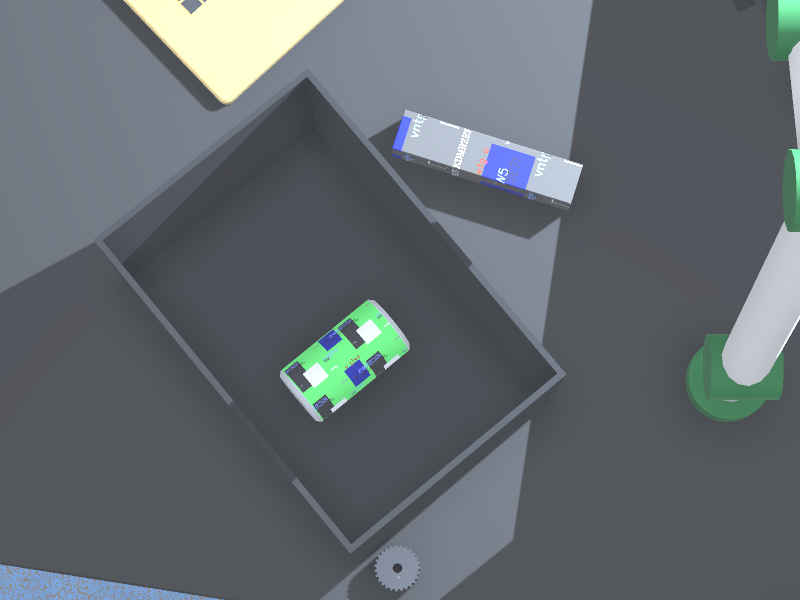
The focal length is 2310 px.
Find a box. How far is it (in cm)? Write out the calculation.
Position in the image: (486, 160)
Edges: (397, 132), (575, 187)
Size in pixels = sqrt((575 - 397)^2 + (187 - 132)^2) = 186 px
Actual size: about 19.1 cm
Distance from the camera = focal length * actual size / size in pixels = 2310 * 19.1 / 186 = 237.2 cm
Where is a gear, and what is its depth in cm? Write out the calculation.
Position in the image: (402, 560)
Edges: (376, 560), (417, 576)
Size in pixels = sqrt((417 - 376)^2 + (576 - 560)^2) = 44 px
Actual size: about 4.4 cm
Distance from the camera = focal length * actual size / size in pixels = 2310 * 4.4 / 44 = 231.0 cm
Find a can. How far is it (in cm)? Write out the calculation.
Position in the image: (345, 360)
Edges: (297, 399), (392, 321)
Size in pixels = sqrt((392 - 297)^2 + (399 - 321)^2) = 123 px
Actual size: about 12.3 cm
Distance from the camera = focal length * actual size / size in pixels = 2310 * 12.3 / 123 = 231.0 cm
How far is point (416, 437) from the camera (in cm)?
235.7
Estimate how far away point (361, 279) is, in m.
2.38
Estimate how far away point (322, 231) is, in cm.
239.1
